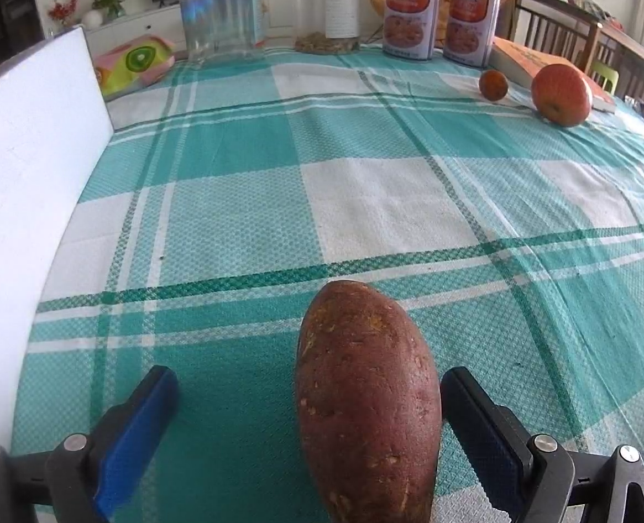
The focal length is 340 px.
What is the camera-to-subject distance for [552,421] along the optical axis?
0.325ft

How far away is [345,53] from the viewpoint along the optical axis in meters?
0.343

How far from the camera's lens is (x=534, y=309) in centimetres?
13.1

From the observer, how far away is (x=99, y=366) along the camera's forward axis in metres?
0.110

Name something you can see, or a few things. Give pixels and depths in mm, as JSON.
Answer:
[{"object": "fruit-print packet", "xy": [133, 61], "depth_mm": 271}, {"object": "reddish-brown sweet potato", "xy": [368, 409], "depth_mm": 72}]

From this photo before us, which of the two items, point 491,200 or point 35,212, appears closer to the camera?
point 35,212

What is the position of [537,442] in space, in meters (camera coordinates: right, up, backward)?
(0.056, -0.045, -0.065)

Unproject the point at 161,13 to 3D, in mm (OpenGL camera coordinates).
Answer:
(-1125, 1819, -1782)

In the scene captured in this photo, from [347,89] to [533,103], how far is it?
220 millimetres

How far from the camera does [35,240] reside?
0.419ft

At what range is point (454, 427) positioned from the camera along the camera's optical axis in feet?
0.309

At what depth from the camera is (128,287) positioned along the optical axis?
135 mm

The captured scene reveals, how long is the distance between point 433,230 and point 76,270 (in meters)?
0.180

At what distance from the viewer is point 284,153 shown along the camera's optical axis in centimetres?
19.9

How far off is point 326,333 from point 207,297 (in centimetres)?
6.7

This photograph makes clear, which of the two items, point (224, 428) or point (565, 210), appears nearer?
point (224, 428)

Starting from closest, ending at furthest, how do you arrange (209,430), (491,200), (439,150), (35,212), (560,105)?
1. (209,430)
2. (35,212)
3. (491,200)
4. (439,150)
5. (560,105)

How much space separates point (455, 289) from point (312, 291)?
0.061 meters
